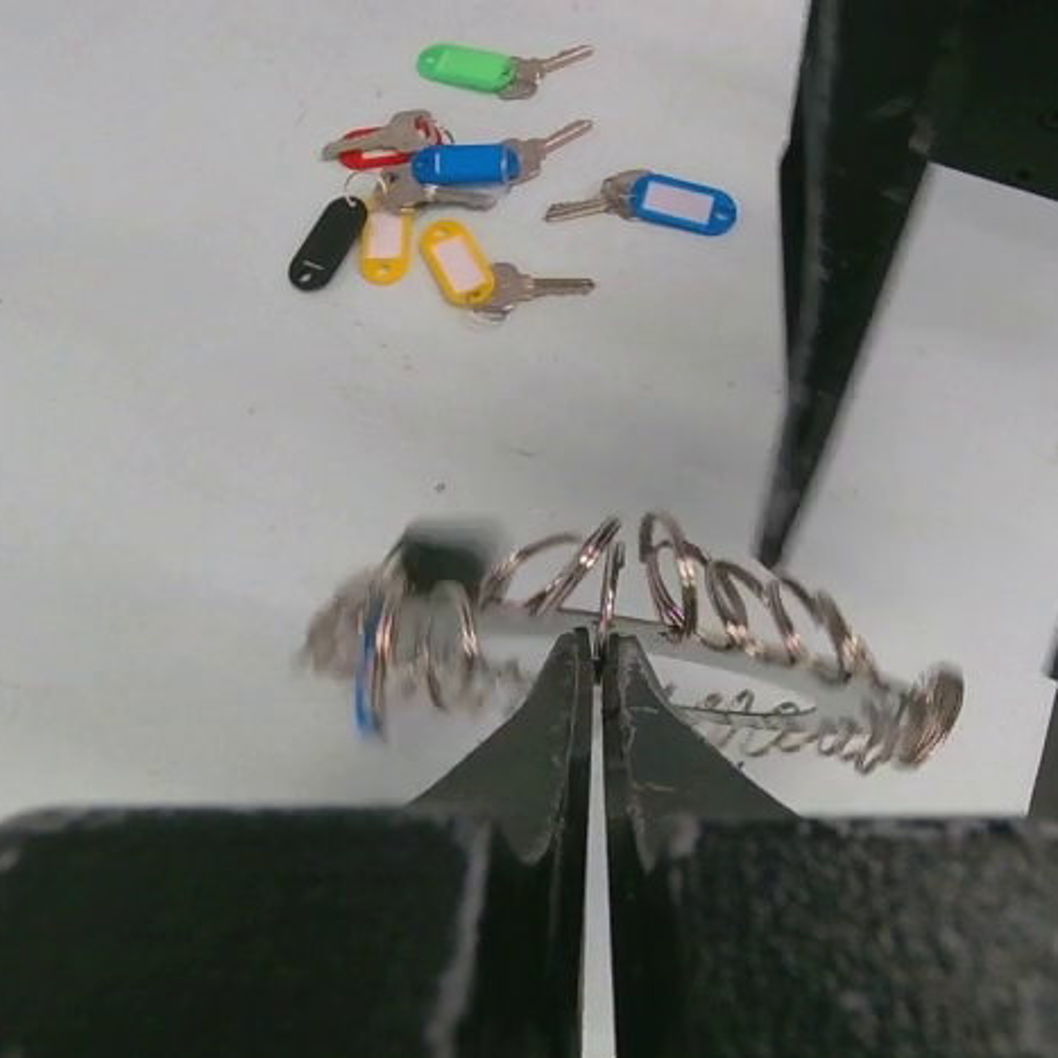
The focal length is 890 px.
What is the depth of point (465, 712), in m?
0.32
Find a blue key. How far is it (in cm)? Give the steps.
Position in the image: (451, 164)
Opposite edges: (411, 164), (519, 164)
Span in pixels = 519 − 411 = 108 px
Real span ≈ 4.9 cm
Depth = focal length × real span ÷ span in pixels = 890 × 4.9 ÷ 108 = 40.4 cm
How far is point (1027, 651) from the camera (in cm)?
33.3
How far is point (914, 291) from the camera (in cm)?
38.7
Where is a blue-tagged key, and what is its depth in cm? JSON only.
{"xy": [633, 193], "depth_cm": 39.9}
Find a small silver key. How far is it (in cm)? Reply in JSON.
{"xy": [533, 69], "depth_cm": 42.4}
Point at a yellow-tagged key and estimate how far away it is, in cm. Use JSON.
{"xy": [456, 261], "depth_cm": 38.4}
